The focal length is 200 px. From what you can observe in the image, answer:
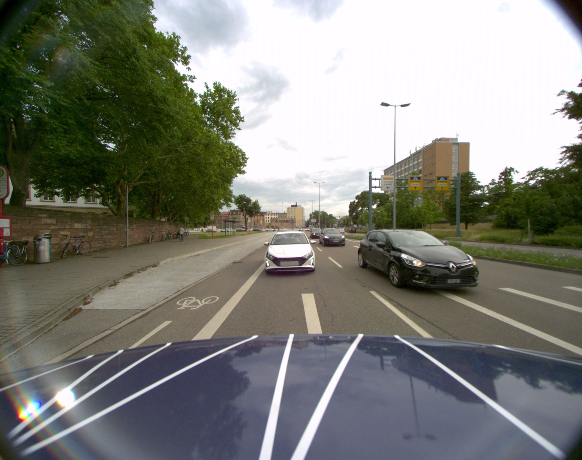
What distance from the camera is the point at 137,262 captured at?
939cm

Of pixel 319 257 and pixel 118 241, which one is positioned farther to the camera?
pixel 118 241

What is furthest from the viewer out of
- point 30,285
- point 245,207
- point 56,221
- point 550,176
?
point 245,207

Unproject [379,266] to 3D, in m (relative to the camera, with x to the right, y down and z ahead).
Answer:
(2.53, 0.98, 5.96)

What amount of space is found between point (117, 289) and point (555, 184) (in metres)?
41.4

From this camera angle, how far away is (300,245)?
335 inches

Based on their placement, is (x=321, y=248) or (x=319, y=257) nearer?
(x=319, y=257)

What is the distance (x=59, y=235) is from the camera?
9655mm

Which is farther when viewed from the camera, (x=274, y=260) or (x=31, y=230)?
(x=31, y=230)

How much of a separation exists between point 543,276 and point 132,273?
13.4 meters

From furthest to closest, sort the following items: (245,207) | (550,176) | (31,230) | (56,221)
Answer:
1. (245,207)
2. (550,176)
3. (56,221)
4. (31,230)

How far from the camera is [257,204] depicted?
61036 mm

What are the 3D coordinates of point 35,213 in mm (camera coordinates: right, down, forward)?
(-10714, -796, 8521)

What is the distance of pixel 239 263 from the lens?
34.2 feet

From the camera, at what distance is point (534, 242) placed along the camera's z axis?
16.3 meters

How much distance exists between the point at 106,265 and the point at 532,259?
56.6 feet

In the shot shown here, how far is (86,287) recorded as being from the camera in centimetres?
562

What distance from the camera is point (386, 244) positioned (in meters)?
5.87

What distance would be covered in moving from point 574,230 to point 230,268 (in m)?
30.3

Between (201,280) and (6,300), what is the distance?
4.14m

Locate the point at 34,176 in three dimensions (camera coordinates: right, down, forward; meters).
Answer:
(-13.40, -2.88, 10.62)

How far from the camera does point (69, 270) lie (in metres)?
7.57

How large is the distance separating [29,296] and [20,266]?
460 cm
